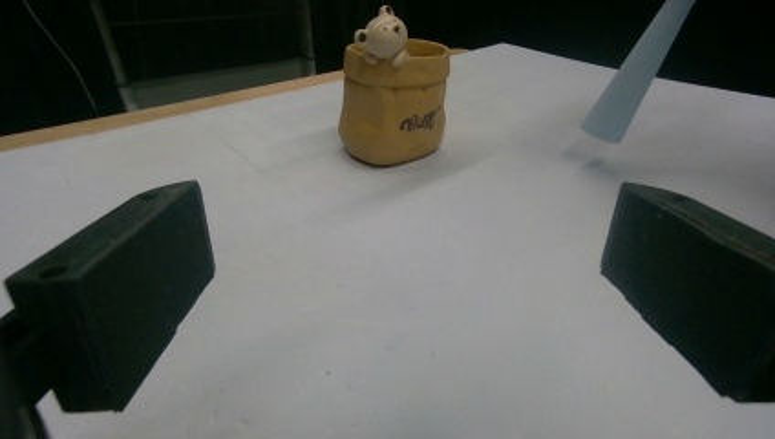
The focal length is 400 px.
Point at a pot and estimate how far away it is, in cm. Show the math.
Pixel: (393, 105)
Edge pixels: (344, 83), (444, 91)
Span in the image = √((444 − 344)² + (91 − 83)²) = 100 px
Real span ≈ 7.3 cm
Distance = focal length × real span / span in the image = 400 × 7.3 / 100 = 29.2 cm
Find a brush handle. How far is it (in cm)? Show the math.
Pixel: (635, 77)
Edge pixels: (627, 58), (655, 75)
Span in the image = √((655 − 627)² + (75 − 58)²) = 33 px
Real span ≈ 2.2 cm
Distance = focal length × real span / span in the image = 400 × 2.2 / 33 = 26.7 cm
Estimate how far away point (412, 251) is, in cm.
22.0
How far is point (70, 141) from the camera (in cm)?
32.5
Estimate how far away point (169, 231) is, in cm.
7.3
